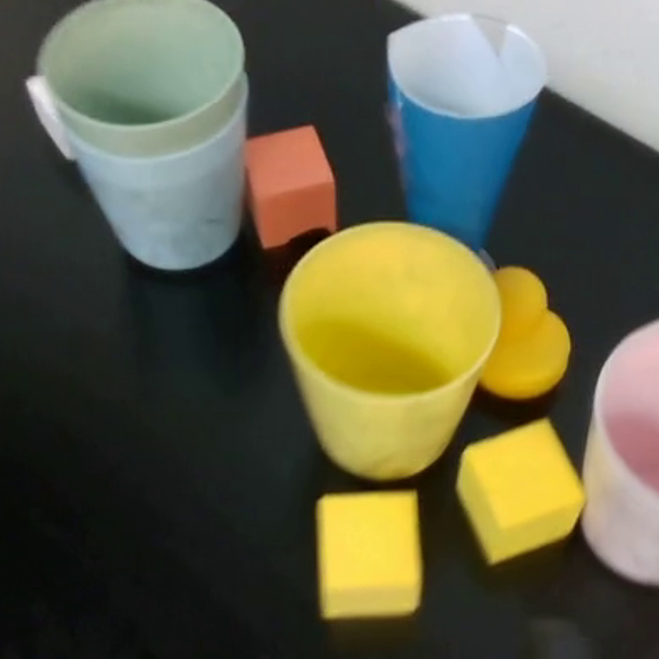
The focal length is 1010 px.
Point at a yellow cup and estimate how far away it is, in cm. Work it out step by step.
Location: (390, 306)
Opposite edges: (328, 455), (427, 228)
Size in pixels = √((427 − 328)² + (455 − 228)²) = 248 px
Real size ≈ 10.7 cm
Distance = focal length × real size / size in pixels = 1010 × 10.7 / 248 = 43.6 cm
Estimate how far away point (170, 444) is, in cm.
45.6
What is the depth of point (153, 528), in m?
0.434
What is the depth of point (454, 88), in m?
0.430
